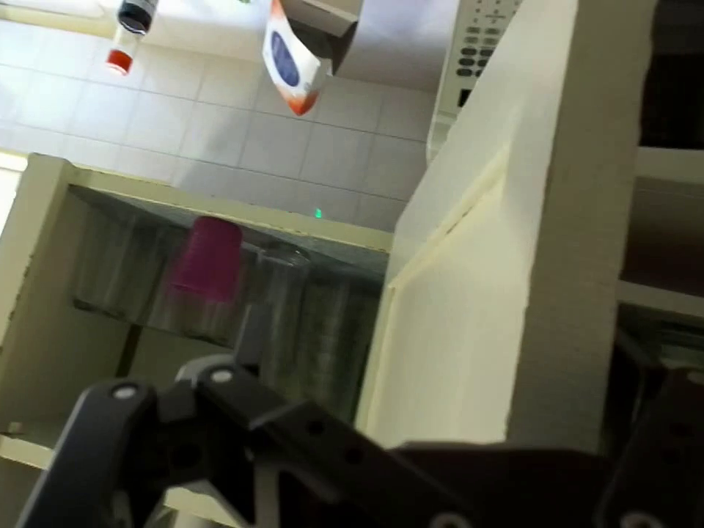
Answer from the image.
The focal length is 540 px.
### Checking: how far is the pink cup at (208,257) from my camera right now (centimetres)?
60.7 centimetres.

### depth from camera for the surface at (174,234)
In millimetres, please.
722 millimetres from the camera.

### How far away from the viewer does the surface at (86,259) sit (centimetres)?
Roughly 66.2 centimetres.

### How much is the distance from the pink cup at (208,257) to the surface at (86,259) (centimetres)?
Approximately 18.0 centimetres.

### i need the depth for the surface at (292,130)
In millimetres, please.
Looks like 932 millimetres.

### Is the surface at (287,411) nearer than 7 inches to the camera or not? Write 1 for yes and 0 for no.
1

